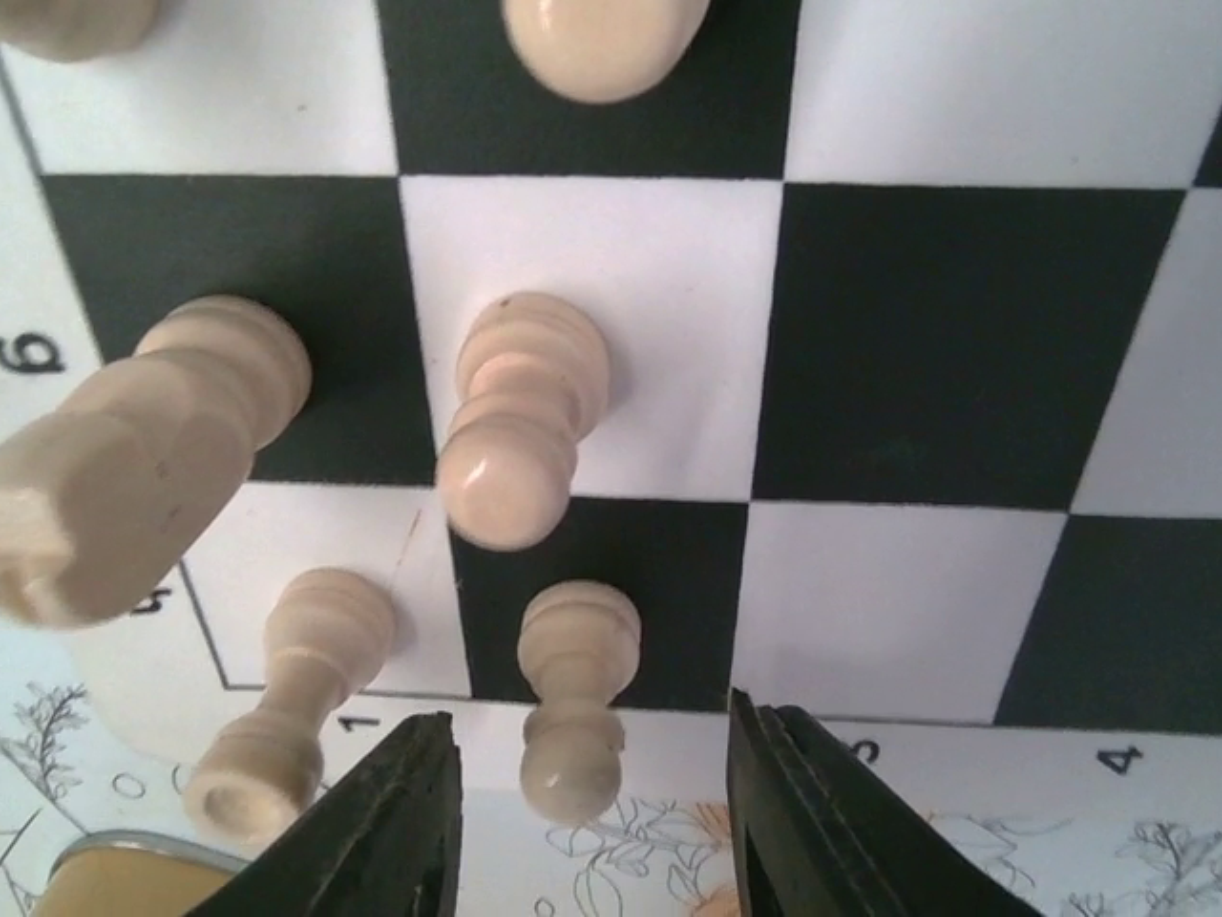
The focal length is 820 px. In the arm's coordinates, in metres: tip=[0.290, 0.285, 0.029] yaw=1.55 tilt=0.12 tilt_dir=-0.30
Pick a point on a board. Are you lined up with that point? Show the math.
Board: at (969, 247)
Where the gripper would land: (610, 757)
Offset right in the image ≈ 0.035 m
Offset up in the image ≈ 0.055 m
Image right, in the arm's axes = (cos(yaw), sin(yaw)) = (cos(1.55), sin(1.55)) = (0.021, 1.000)
Image up, in the arm's axes = (-sin(yaw), cos(yaw)) = (-1.000, 0.021)
Move = offset right × image right + offset up × image up = 0.035 × (0.021, 1.000) + 0.055 × (-1.000, 0.021) = (-0.054, 0.036) m
Goal = tip + move = (0.290, 0.285) + (-0.054, 0.036) = (0.236, 0.321) m
Length of the move = √((-0.054)² + 0.036²) = 0.065 m
Lined up (within 0.02 m)? 0.065 ≥ 0.02, so no
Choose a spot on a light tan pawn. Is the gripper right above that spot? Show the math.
Light tan pawn: at (581, 621)
Where the gripper would land: (610, 757)
Offset right in the image ≈ -0.004 m
Offset up in the image ≈ 0.009 m
Image right, in the arm's axes = (cos(yaw), sin(yaw)) = (cos(1.55), sin(1.55)) = (0.021, 1.000)
Image up, in the arm's axes = (-sin(yaw), cos(yaw)) = (-1.000, 0.021)
Move = offset right × image right + offset up × image up = -0.004 × (0.021, 1.000) + 0.009 × (-1.000, 0.021) = (-0.009, -0.004) m
Goal = tip + move = (0.290, 0.285) + (-0.009, -0.004) = (0.281, 0.281) m
Length of the move = √((-0.009)² + (-0.004)²) = 0.010 m
Lined up (within 0.02 m)? 0.010 < 0.02, so yes
